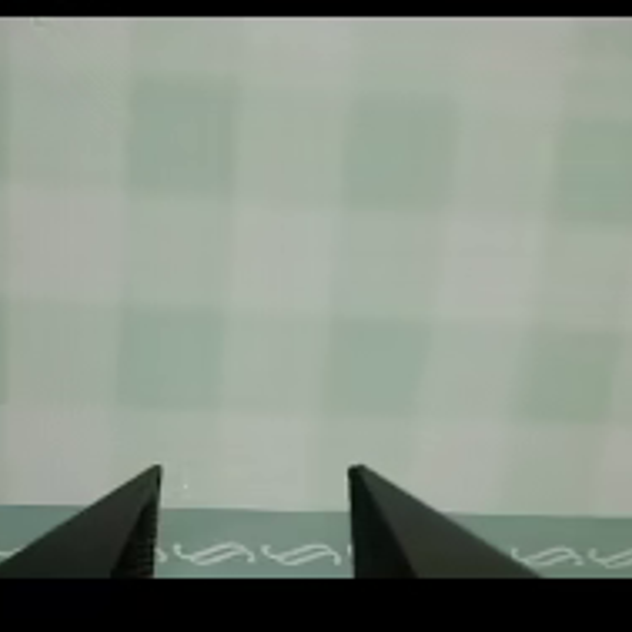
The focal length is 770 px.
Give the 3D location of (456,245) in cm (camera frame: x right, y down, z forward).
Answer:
(5.7, -2.9, 32.0)

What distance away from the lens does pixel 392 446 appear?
33.1cm

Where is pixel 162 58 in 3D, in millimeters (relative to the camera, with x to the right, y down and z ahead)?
(-57, -95, 281)

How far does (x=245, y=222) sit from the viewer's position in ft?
0.98

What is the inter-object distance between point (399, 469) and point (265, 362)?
7.7 centimetres

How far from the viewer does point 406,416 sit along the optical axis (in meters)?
0.33

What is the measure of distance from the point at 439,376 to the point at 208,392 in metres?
0.10

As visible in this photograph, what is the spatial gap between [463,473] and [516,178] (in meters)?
0.13

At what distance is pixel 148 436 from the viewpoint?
306 mm

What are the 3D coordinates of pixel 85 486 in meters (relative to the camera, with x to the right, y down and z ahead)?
(-0.094, 0.070, 0.304)

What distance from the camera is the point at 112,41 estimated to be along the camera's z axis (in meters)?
0.28

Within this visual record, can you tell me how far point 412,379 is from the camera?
1.075ft

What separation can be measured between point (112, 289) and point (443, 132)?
0.472 feet

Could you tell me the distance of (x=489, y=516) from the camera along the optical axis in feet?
1.14

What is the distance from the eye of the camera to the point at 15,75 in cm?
27.1

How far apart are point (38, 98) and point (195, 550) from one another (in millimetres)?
190

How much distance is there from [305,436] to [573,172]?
0.15 meters

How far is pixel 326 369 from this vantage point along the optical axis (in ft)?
1.04
